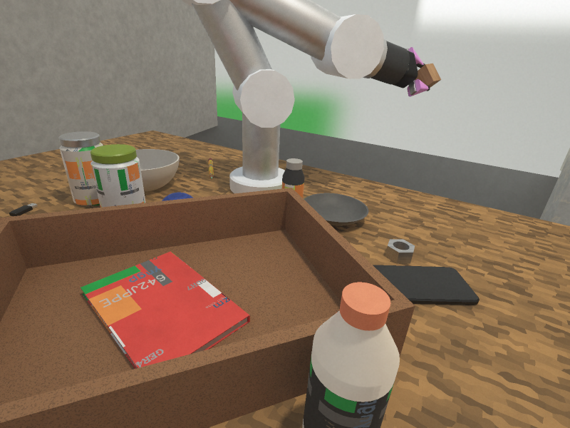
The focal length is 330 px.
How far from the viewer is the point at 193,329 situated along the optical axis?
34.6 cm

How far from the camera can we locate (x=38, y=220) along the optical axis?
41.7 centimetres

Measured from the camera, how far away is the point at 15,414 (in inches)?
7.87

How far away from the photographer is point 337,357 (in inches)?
8.09

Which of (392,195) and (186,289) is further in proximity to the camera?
(392,195)

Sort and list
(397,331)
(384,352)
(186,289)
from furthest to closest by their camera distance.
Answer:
1. (186,289)
2. (397,331)
3. (384,352)

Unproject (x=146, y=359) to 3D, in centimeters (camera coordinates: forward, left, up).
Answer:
(31.0, 13.2, -13.8)

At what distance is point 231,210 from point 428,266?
12.38 inches

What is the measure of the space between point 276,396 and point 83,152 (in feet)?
1.693

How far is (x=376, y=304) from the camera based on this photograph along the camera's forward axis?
20.0 cm

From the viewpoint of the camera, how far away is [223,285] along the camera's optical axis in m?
0.427

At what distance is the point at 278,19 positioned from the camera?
21.71 inches

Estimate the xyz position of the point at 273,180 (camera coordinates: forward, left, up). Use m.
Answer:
(0.691, 0.025, 0.072)

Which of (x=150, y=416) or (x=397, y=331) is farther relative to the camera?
(x=397, y=331)

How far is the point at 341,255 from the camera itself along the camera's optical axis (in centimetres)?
39.6

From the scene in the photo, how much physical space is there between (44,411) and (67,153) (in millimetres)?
481

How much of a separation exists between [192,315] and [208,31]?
1.551 feet

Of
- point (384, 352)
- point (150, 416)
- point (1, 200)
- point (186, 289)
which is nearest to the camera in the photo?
point (384, 352)

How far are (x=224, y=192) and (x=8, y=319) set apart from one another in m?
0.424

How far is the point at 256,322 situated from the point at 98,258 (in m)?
0.258

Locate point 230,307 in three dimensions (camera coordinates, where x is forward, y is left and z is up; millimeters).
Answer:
(377, 63, -108)

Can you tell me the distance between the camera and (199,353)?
0.246 m
